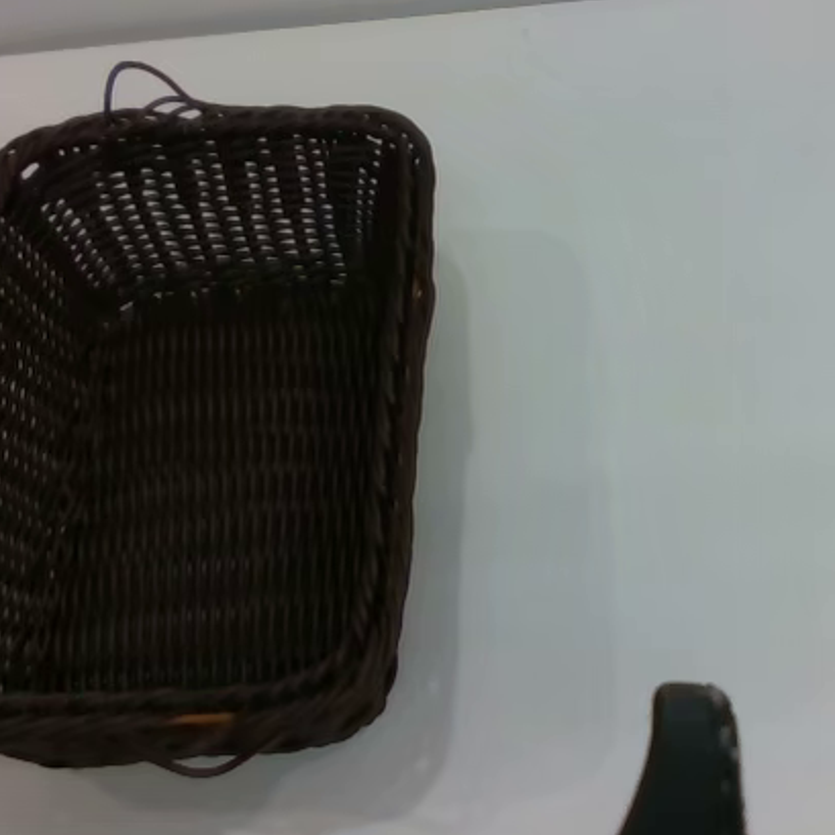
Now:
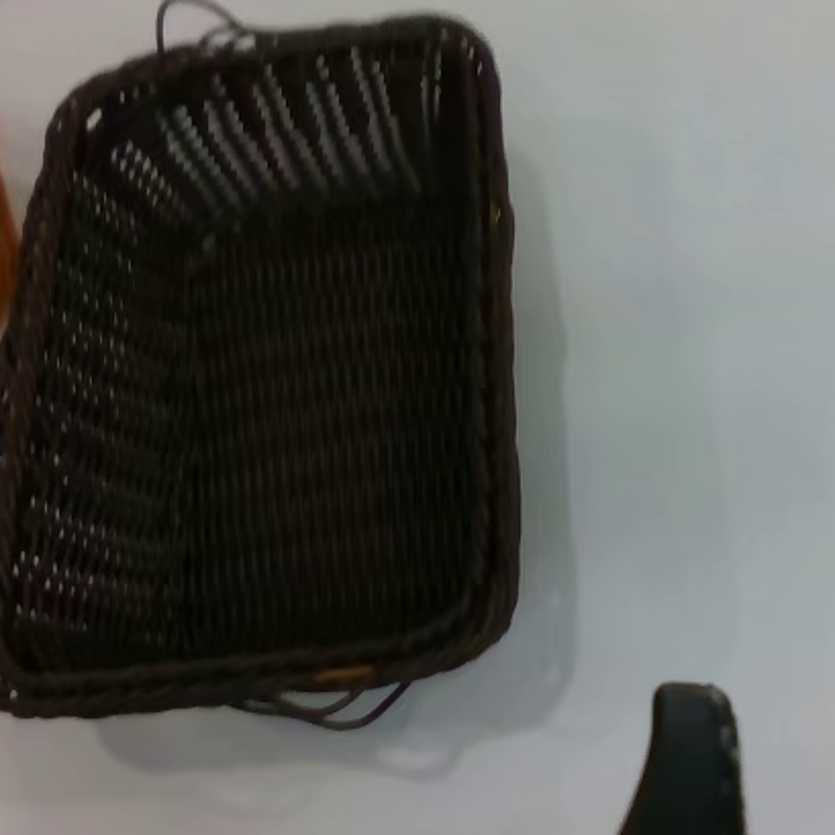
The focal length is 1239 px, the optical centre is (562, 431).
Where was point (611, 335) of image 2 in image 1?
[521, 431]
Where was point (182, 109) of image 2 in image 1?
[119, 172]
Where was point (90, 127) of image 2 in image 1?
[25, 178]
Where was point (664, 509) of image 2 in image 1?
[557, 603]
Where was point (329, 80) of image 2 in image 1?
[269, 160]
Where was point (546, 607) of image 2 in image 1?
[426, 692]
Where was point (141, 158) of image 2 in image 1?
[71, 215]
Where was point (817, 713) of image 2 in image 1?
hidden
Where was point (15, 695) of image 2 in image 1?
out of view
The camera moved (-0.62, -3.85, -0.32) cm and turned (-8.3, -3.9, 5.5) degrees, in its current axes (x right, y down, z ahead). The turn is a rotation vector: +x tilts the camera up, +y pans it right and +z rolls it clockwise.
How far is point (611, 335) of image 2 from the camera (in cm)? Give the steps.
Same point in image 1: (521, 431)
Lens distortion: small
Corrected for the turn = (521, 431) rotated by (8.3, 3.9, -5.5) degrees = (597, 250)
Parallax in y = 250 - 335 = -85 px
Pixels from centre = 250 - 431 = -181 px
Depth = (focal length * move down - pixels from centre * move ahead) / parallax = (1239 * (-3.85) - (-181) * (-0.32)) / (-85) = (-4770.15 - 57.92) / (-85) = -4828.07 / (-85) = 56.8 cm
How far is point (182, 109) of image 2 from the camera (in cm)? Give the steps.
Same point in image 1: (119, 172)
Lens distortion: small
Corrected for the turn = (119, 172) rotated by (8.3, 3.9, -5.5) degrees = (165, 27)
Parallax in y = 27 - 109 = -82 px
Pixels from centre = 27 - 431 = -404 px
Depth = (focal length * move down - pixels from centre * move ahead) / parallax = (1239 * (-3.85) - (-404) * (-0.32)) / (-82) = (-4770.15 - 129.28) / (-82) = -4899.43 / (-82) = 59.7 cm
